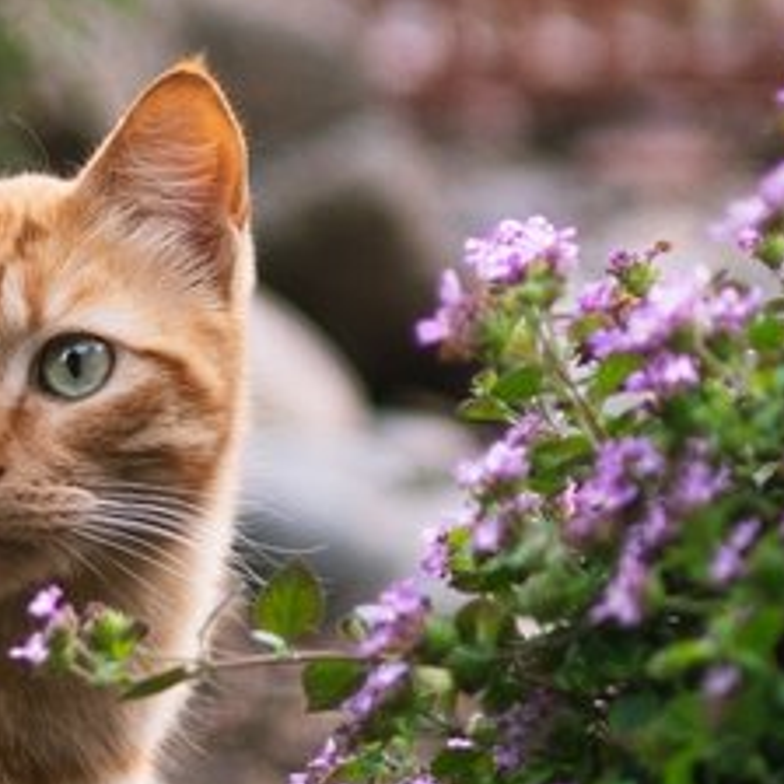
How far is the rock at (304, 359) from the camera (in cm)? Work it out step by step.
Edges: (264, 290), (265, 428)
Real size ≈ 29.3 cm
Apparent size = √((265 − 264)² + (428 − 290)²) = 138 px
Focal length ≈ 3470 px
Distance from the camera = focal length × real size / apparent size = 3470 × 29.3 / 138 = 736.7 cm
